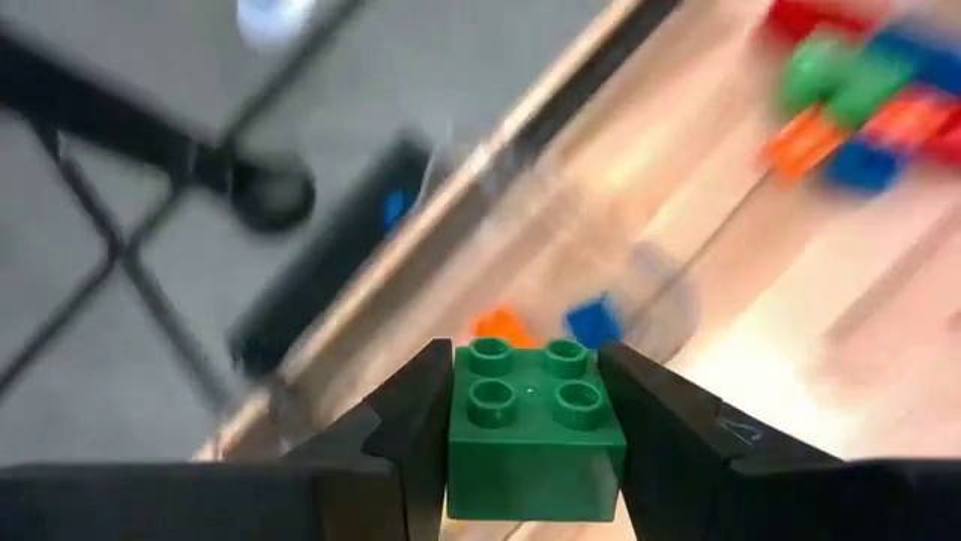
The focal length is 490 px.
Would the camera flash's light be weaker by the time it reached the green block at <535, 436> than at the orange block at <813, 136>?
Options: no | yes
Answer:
no
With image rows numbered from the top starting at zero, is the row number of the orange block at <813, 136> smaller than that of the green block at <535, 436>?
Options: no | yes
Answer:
yes
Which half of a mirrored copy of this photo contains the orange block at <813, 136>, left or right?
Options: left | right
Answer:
left
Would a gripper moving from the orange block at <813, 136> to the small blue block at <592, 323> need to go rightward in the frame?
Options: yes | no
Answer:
no
